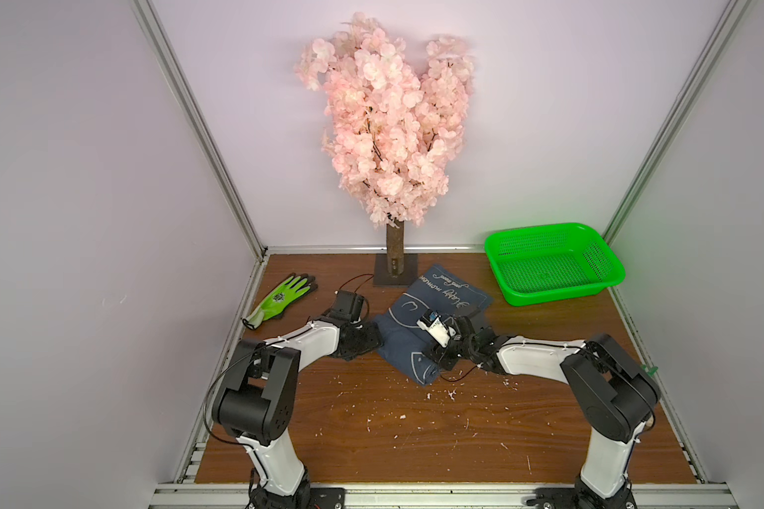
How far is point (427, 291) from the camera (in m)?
1.117
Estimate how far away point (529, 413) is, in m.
0.874
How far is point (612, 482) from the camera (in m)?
0.600
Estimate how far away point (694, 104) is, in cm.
84.9
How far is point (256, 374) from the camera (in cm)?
54.6
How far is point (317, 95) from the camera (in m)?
0.713
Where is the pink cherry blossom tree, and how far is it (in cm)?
(390, 121), 68.0 cm
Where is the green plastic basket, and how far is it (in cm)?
(555, 262), 118.6 cm
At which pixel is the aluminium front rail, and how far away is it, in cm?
(390, 508), 76.1 cm
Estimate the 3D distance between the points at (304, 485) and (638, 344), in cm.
96.6
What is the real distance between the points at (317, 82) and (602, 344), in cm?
69.4
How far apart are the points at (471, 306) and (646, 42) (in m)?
0.992
